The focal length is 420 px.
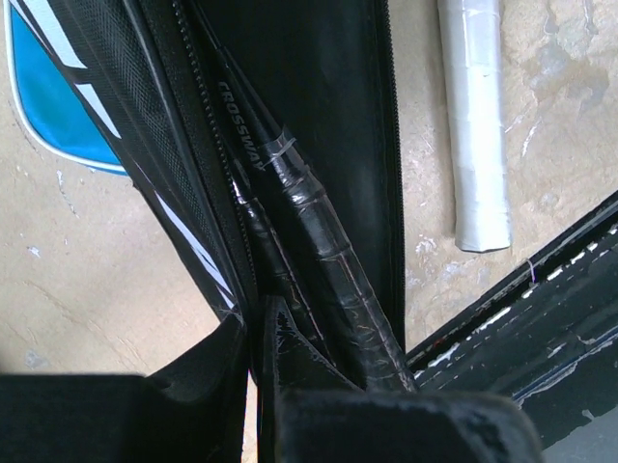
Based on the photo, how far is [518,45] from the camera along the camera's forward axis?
0.226 metres

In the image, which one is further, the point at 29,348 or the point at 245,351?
the point at 29,348

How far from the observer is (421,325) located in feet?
0.921

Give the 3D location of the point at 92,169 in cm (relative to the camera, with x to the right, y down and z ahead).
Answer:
(-13.0, -3.7, 24.1)

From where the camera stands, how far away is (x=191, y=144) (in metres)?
0.113

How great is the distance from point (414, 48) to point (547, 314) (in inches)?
7.37

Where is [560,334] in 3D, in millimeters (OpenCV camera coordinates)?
(165, 68, 279)

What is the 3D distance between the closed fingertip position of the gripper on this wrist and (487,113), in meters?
0.159

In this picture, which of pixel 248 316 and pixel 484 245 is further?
pixel 484 245

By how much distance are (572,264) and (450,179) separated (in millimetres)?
95

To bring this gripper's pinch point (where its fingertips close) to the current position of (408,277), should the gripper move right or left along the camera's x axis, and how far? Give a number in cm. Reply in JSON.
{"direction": "right", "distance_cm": 7.9}

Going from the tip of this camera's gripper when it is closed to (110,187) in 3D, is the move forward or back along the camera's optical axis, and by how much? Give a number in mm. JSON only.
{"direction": "forward", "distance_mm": 97}

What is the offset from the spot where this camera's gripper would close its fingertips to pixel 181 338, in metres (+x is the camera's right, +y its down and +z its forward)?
(-0.072, 0.047, 0.132)

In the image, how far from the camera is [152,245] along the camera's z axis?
25.7 cm

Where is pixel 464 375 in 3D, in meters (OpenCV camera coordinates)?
(0.107, 0.099, 0.288)

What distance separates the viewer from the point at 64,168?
240 millimetres

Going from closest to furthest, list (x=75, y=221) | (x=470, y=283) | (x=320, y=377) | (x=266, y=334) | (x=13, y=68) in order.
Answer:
(x=320, y=377)
(x=266, y=334)
(x=13, y=68)
(x=75, y=221)
(x=470, y=283)

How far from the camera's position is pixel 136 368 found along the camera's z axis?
287 millimetres

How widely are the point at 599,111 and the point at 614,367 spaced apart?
0.168 m

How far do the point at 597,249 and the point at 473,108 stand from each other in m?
0.124

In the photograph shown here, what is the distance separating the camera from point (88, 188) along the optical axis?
0.244 meters

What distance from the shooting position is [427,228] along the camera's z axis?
25.9 centimetres

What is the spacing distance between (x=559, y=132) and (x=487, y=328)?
0.420 ft

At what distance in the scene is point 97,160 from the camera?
21.3 cm

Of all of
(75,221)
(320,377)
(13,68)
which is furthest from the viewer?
(75,221)

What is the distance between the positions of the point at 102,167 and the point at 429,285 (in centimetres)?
20.7

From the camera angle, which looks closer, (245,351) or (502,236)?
(245,351)
